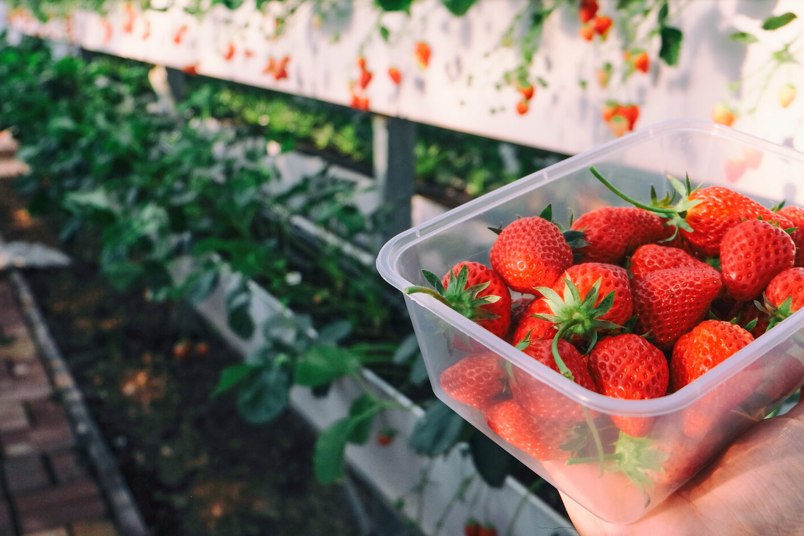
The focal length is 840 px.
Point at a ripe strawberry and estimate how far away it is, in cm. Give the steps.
Location: (629, 374)
Endpoints: (618, 335), (643, 434)
Size in the image = sqrt((643 - 618)**2 + (434 - 335)**2) = 102 px
Physical size ~ 3.4 cm
Depth = focal length * physical size / size in the image = 840 * 3.4 / 102 = 28.0 cm
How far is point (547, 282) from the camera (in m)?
0.30
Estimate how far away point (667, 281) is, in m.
0.30
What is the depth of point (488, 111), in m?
0.59
